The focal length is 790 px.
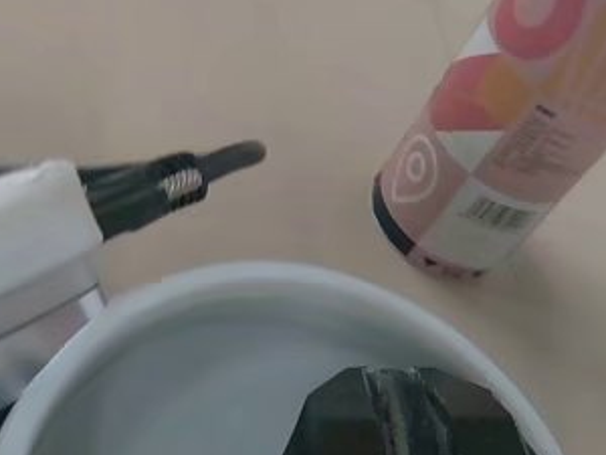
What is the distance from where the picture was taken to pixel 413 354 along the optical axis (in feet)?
0.331

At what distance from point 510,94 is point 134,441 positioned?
0.727 ft

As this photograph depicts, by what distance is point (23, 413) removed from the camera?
80 millimetres

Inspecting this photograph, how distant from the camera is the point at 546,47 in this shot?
0.268 metres

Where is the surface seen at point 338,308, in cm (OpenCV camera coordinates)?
(0.5, 1.0, 10.1)

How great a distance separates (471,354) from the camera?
0.345 ft

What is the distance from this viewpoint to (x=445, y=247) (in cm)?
32.3

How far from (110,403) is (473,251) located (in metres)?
0.250

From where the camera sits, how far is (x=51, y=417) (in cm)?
8.2

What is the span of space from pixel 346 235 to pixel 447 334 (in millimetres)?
224

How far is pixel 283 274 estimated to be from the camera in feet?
0.323

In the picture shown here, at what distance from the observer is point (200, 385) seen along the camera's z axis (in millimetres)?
98

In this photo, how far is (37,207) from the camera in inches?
4.76

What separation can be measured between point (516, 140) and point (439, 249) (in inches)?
2.32

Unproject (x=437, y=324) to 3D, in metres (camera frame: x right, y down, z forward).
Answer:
(0.018, 0.013, 0.104)

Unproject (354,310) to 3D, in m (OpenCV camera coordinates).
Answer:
(0.007, 0.011, 0.101)

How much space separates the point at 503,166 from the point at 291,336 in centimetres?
20.9
